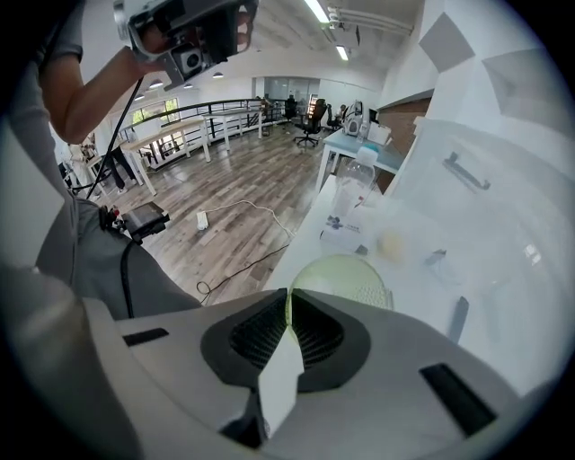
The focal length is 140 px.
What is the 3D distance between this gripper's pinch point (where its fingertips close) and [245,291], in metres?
0.978

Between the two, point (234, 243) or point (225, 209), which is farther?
point (225, 209)

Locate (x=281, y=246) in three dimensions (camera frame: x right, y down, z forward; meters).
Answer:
(-0.061, 0.176, 1.203)

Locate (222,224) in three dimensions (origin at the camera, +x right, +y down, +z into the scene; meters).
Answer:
(-0.677, -0.028, 1.312)

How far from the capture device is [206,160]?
2.290m

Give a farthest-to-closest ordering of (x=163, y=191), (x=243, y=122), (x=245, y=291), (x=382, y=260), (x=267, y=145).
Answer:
(x=243, y=122), (x=267, y=145), (x=163, y=191), (x=245, y=291), (x=382, y=260)

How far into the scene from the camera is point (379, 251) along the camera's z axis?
11.88 inches

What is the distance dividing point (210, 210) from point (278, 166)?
1363mm

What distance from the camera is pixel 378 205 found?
0.424m

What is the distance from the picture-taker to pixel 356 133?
4.017 ft

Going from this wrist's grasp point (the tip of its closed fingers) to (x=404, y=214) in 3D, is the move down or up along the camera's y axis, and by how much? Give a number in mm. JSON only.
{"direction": "up", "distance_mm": 99}

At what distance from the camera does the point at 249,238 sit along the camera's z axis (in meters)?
1.229

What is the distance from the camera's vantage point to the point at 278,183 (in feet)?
6.096

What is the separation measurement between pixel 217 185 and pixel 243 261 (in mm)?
1264

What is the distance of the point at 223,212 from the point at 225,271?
0.698m

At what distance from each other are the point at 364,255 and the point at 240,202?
4.906 ft

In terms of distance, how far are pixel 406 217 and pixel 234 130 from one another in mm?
4452

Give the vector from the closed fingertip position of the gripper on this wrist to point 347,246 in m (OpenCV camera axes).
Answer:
(0.143, -0.007, 0.192)

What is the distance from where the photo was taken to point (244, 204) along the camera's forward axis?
1527 mm

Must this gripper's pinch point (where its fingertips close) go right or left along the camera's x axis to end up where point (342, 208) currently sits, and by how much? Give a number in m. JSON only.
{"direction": "right", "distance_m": 0.140}

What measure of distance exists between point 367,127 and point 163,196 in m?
2.810

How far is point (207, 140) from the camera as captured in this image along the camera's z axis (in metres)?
2.687

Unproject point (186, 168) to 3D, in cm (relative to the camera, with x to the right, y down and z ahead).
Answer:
(-190.4, -109.3, 207.3)

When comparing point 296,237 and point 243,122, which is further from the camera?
point 243,122

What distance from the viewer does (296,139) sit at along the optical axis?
3427 millimetres

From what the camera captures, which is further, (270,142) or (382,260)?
(270,142)

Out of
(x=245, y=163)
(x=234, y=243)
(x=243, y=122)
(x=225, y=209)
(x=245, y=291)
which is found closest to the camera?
(x=245, y=291)
